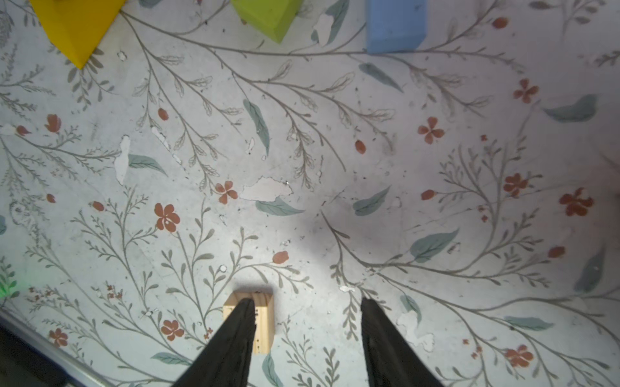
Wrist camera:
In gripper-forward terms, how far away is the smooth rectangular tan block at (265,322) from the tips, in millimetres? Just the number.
24
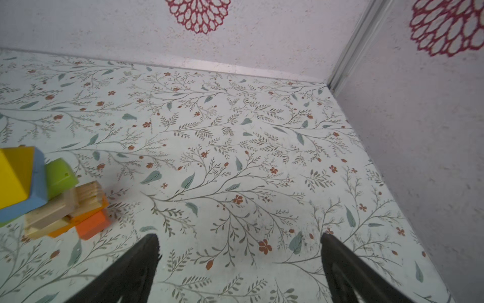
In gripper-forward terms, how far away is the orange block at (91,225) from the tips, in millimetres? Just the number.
85
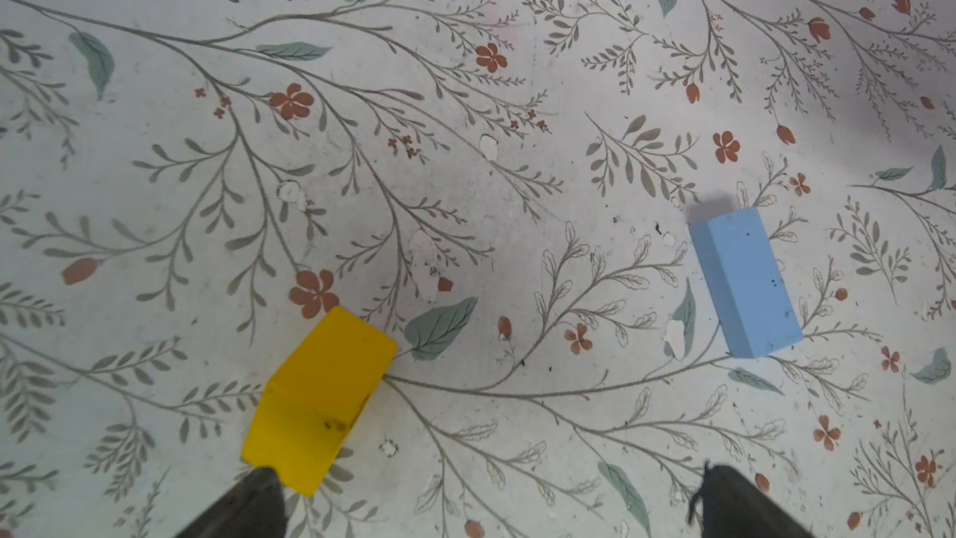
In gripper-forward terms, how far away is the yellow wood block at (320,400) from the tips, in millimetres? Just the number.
44
